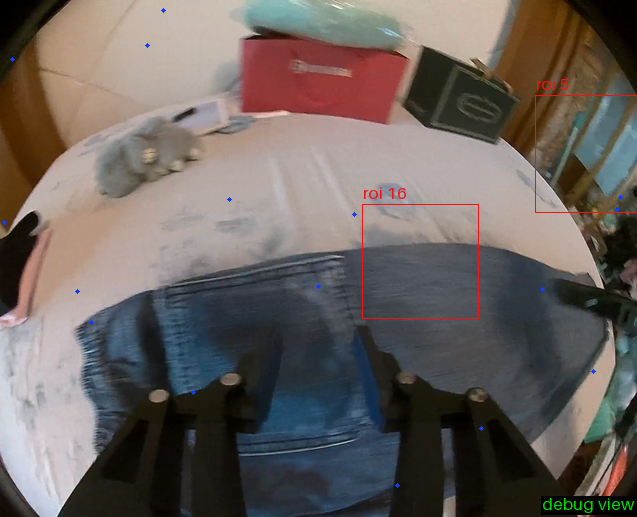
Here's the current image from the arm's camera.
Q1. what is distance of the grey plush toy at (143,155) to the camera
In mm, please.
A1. ~223 mm.

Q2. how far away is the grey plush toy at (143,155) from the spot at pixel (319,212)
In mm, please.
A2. ~235 mm.

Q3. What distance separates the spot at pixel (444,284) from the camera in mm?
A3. ~181 mm.

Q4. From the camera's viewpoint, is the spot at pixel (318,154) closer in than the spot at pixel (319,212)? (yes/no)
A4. No.

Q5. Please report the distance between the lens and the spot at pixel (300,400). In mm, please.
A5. ~128 mm.

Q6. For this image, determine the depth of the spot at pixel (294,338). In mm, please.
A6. ~143 mm.

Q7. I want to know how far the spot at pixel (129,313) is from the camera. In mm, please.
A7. ~132 mm.

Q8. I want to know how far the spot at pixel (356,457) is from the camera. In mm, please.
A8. ~122 mm.

